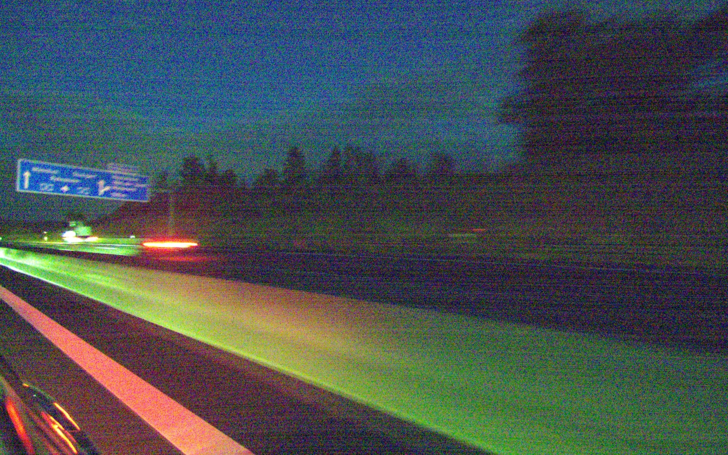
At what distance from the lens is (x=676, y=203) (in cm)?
2117

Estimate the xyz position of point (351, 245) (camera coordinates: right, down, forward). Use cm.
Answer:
(-48, 135, 2796)

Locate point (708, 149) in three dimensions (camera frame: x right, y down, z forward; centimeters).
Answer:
(2415, -512, 2611)

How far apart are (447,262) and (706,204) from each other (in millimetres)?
14997

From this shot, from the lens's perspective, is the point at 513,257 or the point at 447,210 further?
the point at 447,210

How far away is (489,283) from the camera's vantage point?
10833 mm

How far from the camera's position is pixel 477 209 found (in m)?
28.9

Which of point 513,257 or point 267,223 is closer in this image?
point 513,257

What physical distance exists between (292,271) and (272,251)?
1463cm

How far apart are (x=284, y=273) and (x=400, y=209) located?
2130cm

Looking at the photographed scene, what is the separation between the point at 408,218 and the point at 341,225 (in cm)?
736

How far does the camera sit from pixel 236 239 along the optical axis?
143ft

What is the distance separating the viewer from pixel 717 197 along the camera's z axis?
20383 mm

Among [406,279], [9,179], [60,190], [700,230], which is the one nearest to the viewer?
[406,279]

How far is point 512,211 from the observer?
88.5 ft

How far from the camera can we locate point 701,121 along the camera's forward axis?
35.0 meters

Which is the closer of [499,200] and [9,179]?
[499,200]

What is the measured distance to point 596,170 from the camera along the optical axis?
27.7 m

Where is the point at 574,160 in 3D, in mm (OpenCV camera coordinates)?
(18638, -5504, 32650)

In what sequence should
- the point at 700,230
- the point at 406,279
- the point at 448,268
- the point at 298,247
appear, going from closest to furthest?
the point at 406,279
the point at 448,268
the point at 700,230
the point at 298,247

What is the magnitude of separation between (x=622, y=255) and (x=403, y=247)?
44.4 feet

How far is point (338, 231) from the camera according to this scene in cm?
3504

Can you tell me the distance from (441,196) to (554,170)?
358 inches
